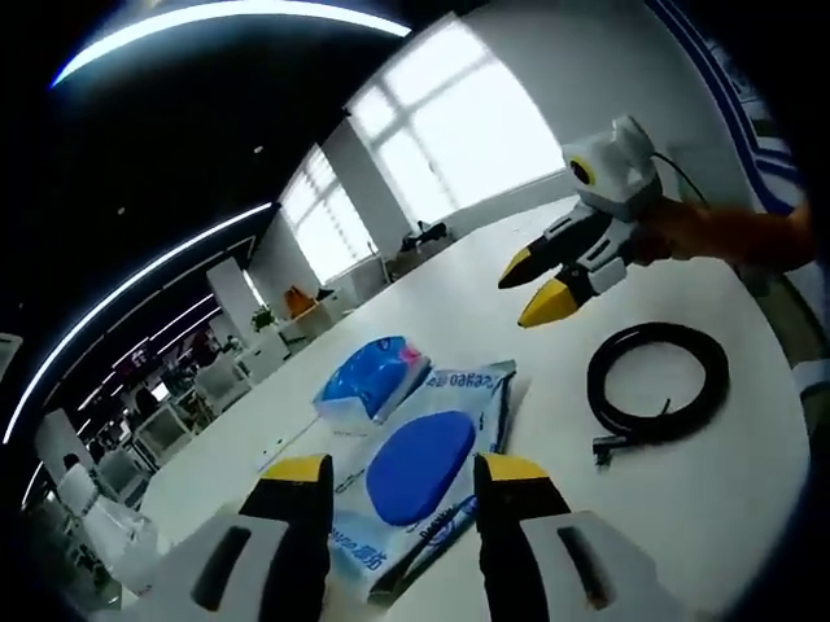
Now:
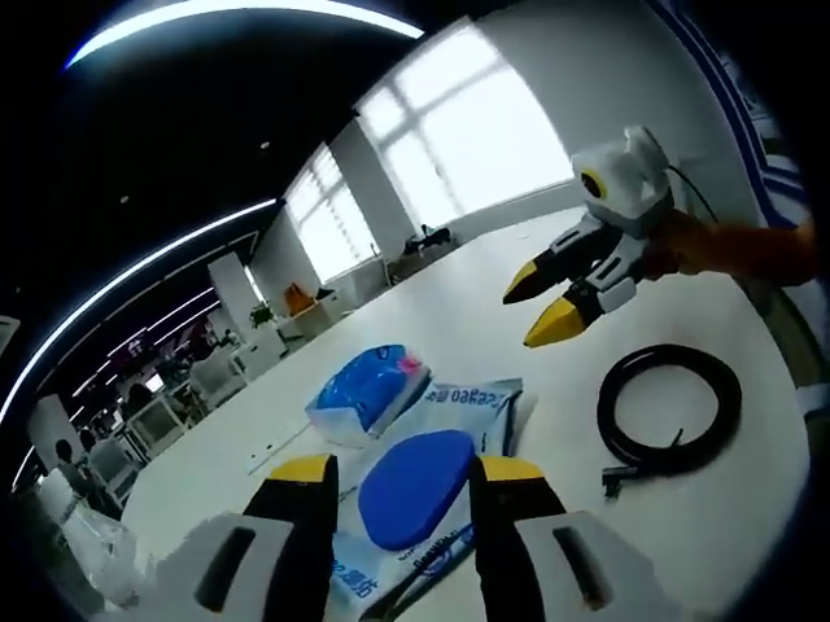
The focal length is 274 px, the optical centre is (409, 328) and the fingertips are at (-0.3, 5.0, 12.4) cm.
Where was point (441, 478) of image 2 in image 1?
[442, 456]
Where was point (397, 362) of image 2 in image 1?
[398, 352]
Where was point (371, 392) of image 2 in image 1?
[375, 383]
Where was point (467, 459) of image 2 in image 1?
[466, 438]
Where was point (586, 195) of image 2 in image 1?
[576, 182]
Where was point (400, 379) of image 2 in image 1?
[401, 368]
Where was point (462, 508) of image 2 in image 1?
[464, 483]
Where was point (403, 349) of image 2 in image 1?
[404, 340]
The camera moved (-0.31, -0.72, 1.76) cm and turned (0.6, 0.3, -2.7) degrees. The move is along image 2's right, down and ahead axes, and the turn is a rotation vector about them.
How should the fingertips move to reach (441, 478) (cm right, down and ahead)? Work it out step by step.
Same point in image 1: (442, 456)
Lens distortion: too large to triangulate
Depth ≈ 18.0 cm
Right of the camera ≈ 2.4 cm
Down from the camera ≈ 11.2 cm
From the fingertips = (right, down, depth) - fingertips = (2.4, 11.2, 18.0) - (-0.3, 5.0, 12.4) = (2.7, 6.2, 5.6) cm
Between the fingers? no
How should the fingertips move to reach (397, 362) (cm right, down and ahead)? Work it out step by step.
Same point in image 1: (398, 352)
Lens distortion: small
Without the rotation = (398, 352) rotated by (-0.6, -0.3, 2.7) degrees = (395, 354)
Shift in y = 354 - 362 = -8 px, too small to triangulate
Depth ≈ 33.9 cm
Right of the camera = (x - centre x) · depth / focal length = (397 - 409) · 33.9 / 274 = -1.5 cm
Down from the camera = (y - centre y) · depth / focal length = (362 - 328) · 33.9 / 274 = 4.2 cm
From the fingertips = (right, down, depth) - fingertips = (-1.5, 4.2, 33.9) - (-0.3, 5.0, 12.4) = (-1.2, -0.8, 21.5) cm
Between the fingers? no
